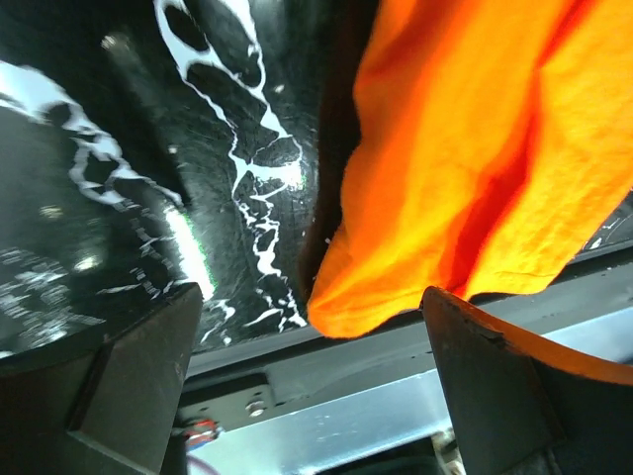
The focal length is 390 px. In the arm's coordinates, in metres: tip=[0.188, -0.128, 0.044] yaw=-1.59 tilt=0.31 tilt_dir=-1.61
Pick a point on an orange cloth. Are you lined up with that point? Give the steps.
Orange cloth: at (491, 163)
Spot straight below the gripper: (290, 226)
Gap right in the image ≈ 0.088 m
Gap up in the image ≈ 0.023 m
Image right, in the arm's axes = (cos(yaw), sin(yaw)) = (cos(-1.59), sin(-1.59)) = (-0.019, -1.000)
Image up, in the arm's axes = (-sin(yaw), cos(yaw)) = (1.000, -0.019)
Move = gap right * image right + gap up * image up = 0.088 * (-0.019, -1.000) + 0.023 * (1.000, -0.019) = (0.021, -0.088) m
Goal = tip + move = (0.188, -0.128) + (0.021, -0.088) = (0.209, -0.216) m
Length of the move = sqrt(0.021^2 + (-0.088)^2) = 0.090 m
Lined up (within 0.02 m)? 0.090 >= 0.02, so no
